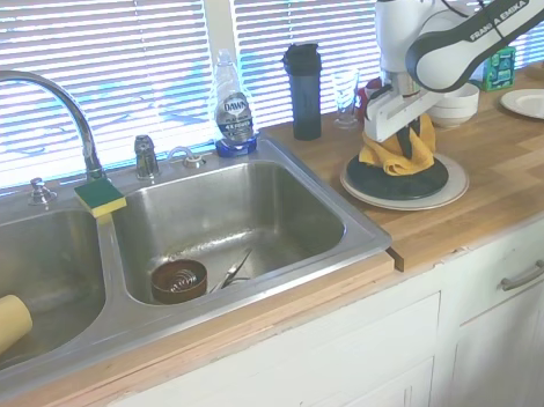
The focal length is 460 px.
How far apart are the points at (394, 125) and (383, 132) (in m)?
0.028
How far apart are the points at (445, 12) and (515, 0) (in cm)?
14.7
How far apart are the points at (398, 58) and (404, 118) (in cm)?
13.2
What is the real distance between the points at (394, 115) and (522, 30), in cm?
28.6
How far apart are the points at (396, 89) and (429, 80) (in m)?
0.140
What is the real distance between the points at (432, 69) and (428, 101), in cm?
23.2
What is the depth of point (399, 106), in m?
0.854
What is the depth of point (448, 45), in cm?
65.5
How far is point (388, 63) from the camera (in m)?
0.802
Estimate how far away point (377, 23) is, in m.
0.769
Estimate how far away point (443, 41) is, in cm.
65.7
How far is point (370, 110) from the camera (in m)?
0.822
